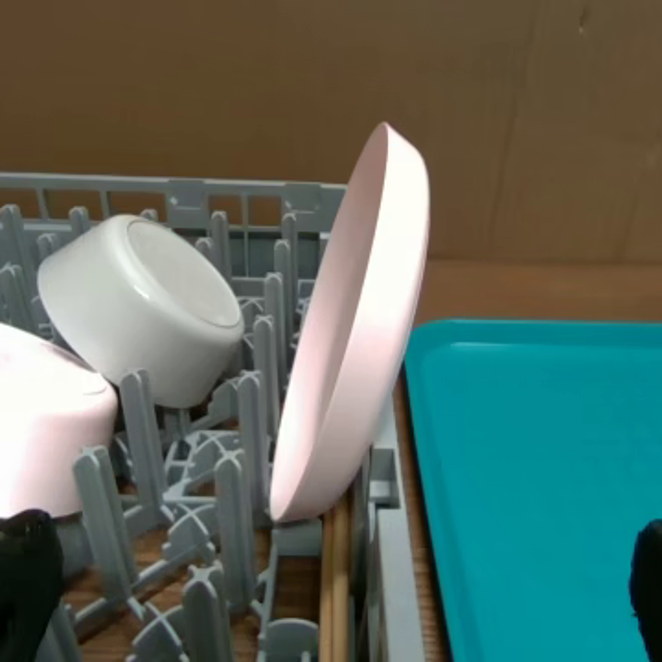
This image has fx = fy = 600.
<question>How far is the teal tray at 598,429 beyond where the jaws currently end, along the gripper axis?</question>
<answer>248 mm</answer>
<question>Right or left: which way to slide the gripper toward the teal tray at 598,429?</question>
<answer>right</answer>
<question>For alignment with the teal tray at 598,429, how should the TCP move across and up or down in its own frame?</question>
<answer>right: 162 mm, down: 154 mm</answer>
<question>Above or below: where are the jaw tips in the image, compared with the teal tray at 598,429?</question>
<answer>below</answer>
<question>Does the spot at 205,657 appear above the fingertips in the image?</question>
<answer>no</answer>
